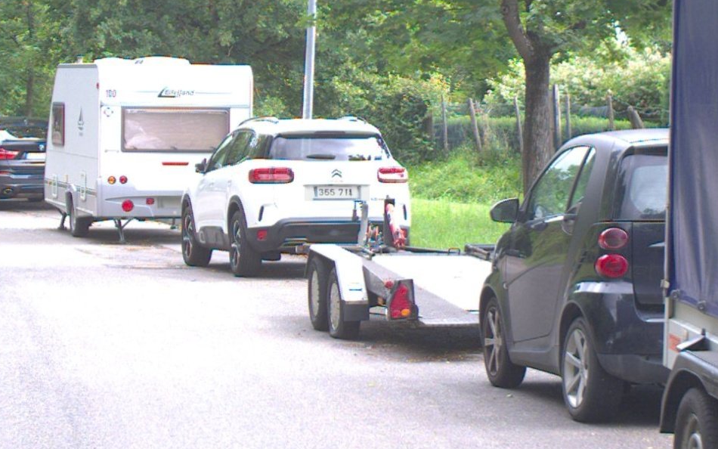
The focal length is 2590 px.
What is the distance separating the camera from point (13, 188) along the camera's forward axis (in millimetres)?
45332

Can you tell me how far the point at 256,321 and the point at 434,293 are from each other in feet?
12.5

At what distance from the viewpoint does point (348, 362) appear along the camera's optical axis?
17393 mm

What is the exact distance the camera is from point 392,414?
14.3 m

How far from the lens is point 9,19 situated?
59032 millimetres

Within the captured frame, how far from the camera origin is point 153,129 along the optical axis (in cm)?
3486

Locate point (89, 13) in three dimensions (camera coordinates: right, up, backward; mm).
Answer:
(-5087, 3946, -48708)

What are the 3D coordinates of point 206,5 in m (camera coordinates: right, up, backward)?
(-2.74, 3.92, -46.64)

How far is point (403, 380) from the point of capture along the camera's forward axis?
1629 cm

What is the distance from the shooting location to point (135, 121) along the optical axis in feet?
114

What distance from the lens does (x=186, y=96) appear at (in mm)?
34907

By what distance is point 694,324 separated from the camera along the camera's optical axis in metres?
11.1

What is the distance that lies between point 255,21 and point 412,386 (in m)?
29.2

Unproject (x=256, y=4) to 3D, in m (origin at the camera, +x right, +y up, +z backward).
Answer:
(-1.79, 3.80, -45.13)
